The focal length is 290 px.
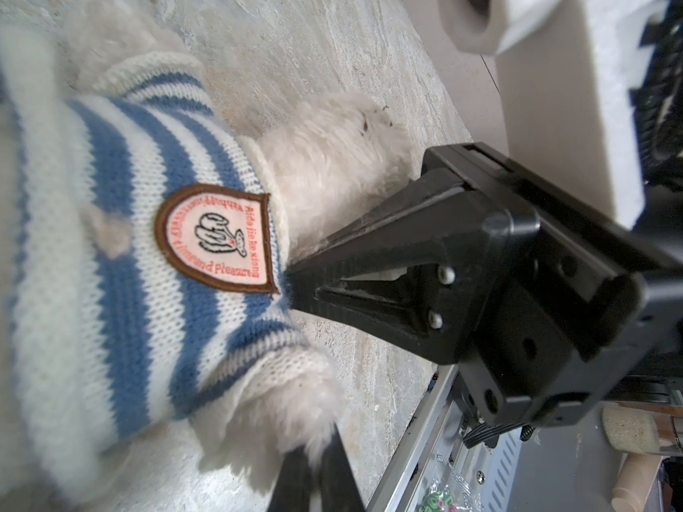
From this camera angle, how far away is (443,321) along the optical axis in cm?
11.2

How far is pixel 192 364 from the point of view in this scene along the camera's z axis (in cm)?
7.8

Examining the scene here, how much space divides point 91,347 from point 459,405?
307 millimetres

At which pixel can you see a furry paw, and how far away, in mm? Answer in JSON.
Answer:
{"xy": [296, 412], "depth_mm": 78}

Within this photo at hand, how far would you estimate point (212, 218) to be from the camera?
0.269 feet

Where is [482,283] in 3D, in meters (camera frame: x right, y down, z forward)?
(0.046, 0.009, 0.100)

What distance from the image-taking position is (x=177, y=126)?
0.090 meters

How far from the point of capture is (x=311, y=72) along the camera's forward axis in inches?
11.37

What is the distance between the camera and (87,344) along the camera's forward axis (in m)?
0.056

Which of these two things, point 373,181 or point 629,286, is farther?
point 373,181

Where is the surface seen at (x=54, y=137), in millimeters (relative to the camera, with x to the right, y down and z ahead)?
(-63, -25, 58)

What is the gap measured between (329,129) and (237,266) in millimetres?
73

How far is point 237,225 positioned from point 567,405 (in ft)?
0.393

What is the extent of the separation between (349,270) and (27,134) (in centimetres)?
9.0

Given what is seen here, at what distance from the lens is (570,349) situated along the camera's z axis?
0.085 m

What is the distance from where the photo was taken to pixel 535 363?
0.317ft

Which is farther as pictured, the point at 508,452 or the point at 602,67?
the point at 508,452

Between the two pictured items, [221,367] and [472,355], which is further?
[472,355]
